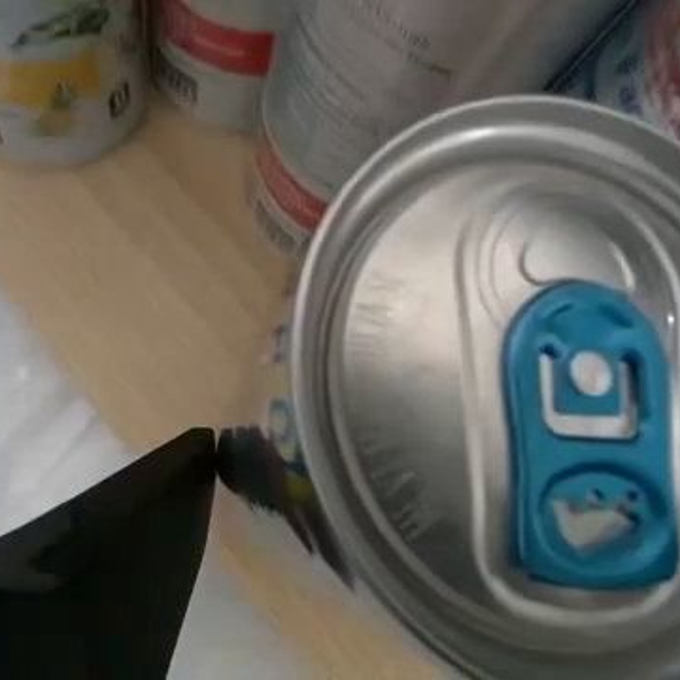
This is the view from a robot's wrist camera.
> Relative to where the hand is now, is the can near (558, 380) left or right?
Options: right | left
right
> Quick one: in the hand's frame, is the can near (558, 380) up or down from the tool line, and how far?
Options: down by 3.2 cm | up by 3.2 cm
up by 3.2 cm
